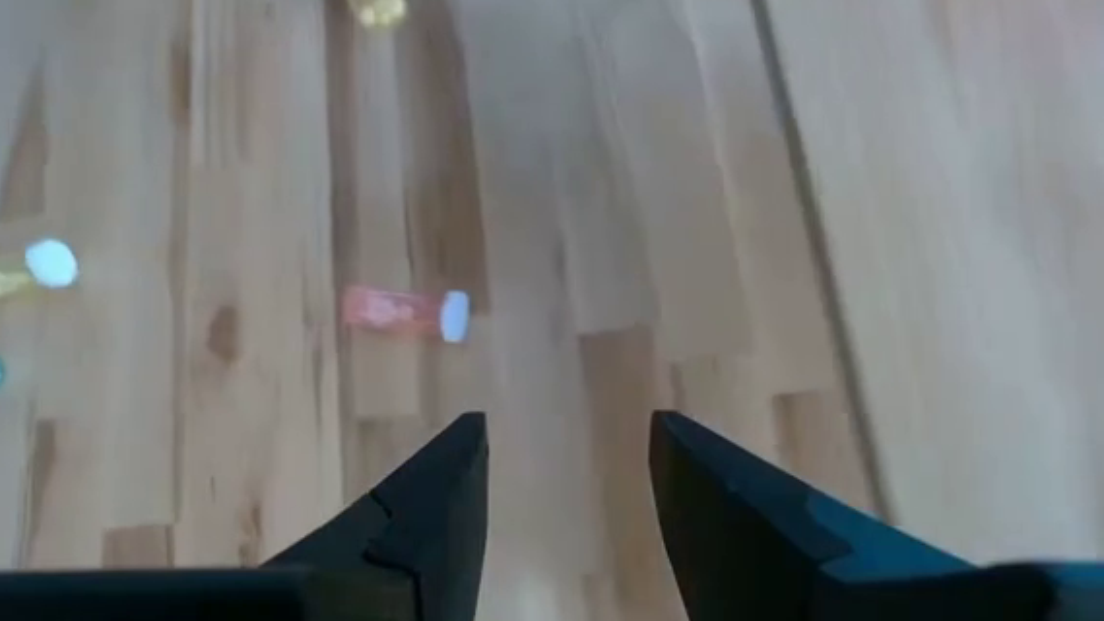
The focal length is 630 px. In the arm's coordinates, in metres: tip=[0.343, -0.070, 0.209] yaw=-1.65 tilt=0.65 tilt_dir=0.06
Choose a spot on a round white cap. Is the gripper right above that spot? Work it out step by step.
Round white cap: at (47, 257)
Where the gripper would land: (583, 486)
Offset right in the picture ~ -0.301 m
Offset up in the picture ~ 0.124 m
Picture right, in the arm's axes = (cos(yaw), sin(yaw)) = (cos(-1.65), sin(-1.65)) = (-0.079, -0.997)
Picture up, in the arm's axes = (-sin(yaw), cos(yaw)) = (0.997, -0.079)
Move = offset right * picture right + offset up * picture up = -0.301 * (-0.079, -0.997) + 0.124 * (0.997, -0.079) = (0.147, 0.290) m
New position = tip + move = (0.343, -0.070) + (0.147, 0.290) = (0.490, 0.220) m
Distance to move = sqrt(0.147**2 + 0.290**2) = 0.325 m
Lined up (within 0.02 m)? 0.325 >= 0.02, so no
